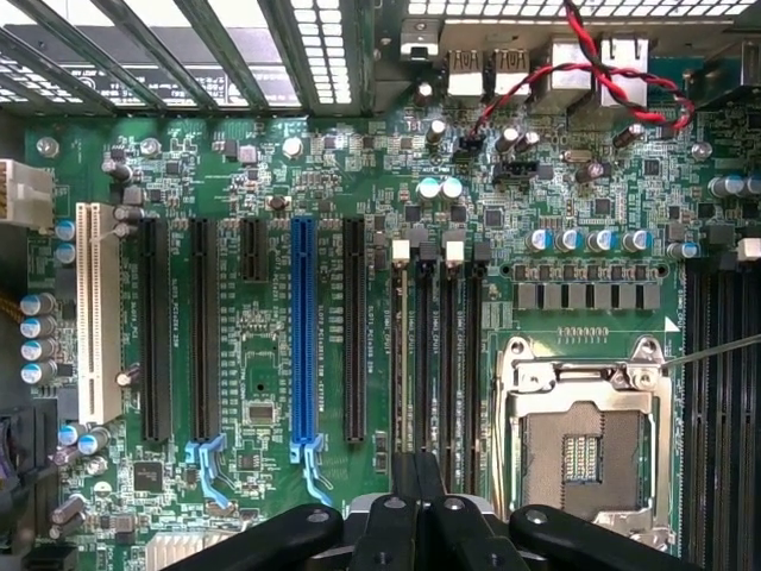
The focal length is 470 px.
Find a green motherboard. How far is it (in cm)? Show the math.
Pixel: (434, 282)
Edge pixels: (59, 344), (684, 324)
Span in pixels = sqrt((684 - 59)**2 + (344 - 324)**2) = 625 px
Real span ~ 26.4 cm
Depth = focal length * real span / span in pixels = 470 * 26.4 / 625 = 19.9 cm
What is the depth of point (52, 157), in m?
0.191
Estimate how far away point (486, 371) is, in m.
0.197
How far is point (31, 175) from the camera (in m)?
0.179
